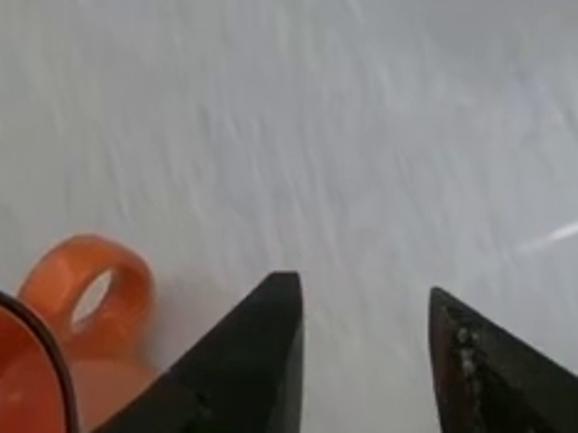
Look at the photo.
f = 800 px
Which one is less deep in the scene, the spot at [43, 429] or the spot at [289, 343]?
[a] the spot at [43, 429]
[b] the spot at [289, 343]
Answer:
b
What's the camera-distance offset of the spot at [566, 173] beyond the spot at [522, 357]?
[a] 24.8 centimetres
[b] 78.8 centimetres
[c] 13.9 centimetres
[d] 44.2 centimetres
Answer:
a
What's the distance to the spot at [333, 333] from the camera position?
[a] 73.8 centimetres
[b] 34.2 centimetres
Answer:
b
